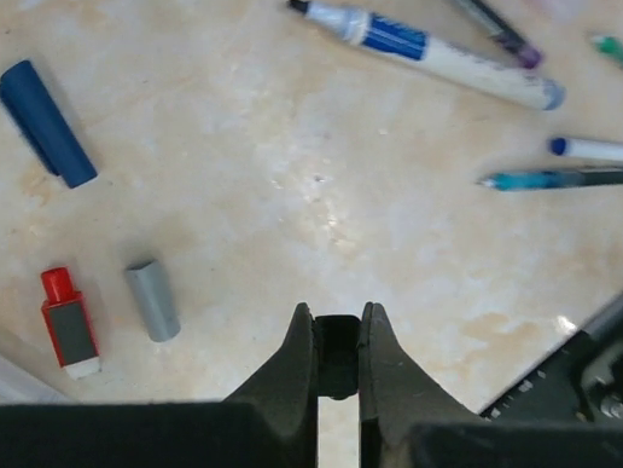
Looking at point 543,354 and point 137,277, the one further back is point 543,354.
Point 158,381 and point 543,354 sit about 209 mm from each other.
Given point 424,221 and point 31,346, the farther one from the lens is point 424,221.
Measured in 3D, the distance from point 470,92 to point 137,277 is 169 mm.
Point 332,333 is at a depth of 128 mm.
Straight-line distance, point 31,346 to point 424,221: 170 mm.
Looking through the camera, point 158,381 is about 213 mm away.
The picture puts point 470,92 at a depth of 244 mm.
